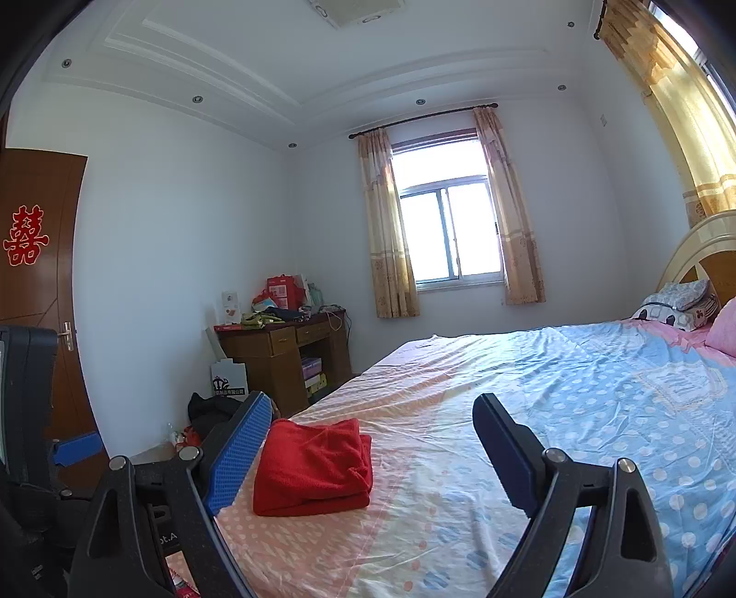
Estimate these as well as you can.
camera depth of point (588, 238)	6.2 ft
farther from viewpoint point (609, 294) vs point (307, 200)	point (307, 200)
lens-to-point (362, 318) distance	9.2 ft
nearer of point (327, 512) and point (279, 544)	point (279, 544)
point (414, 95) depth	6.9 ft
